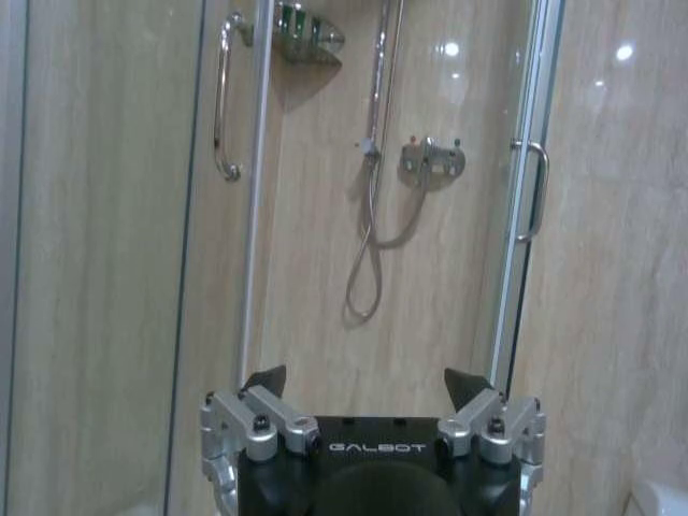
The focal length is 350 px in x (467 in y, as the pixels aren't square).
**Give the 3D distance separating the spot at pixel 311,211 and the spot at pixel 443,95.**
54.5 cm

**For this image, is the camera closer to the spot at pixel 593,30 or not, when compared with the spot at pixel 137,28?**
No

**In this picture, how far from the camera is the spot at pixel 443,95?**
115.3 cm

